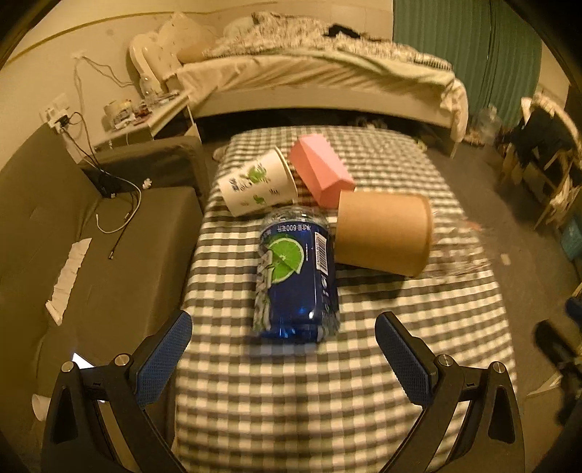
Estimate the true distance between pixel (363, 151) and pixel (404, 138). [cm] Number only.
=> 14.4
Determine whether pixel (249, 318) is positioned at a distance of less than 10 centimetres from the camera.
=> no
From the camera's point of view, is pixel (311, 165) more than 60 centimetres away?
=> no
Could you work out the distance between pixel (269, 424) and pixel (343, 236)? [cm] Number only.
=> 17.6
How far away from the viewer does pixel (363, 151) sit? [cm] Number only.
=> 35.5
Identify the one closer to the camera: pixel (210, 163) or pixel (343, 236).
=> pixel (343, 236)
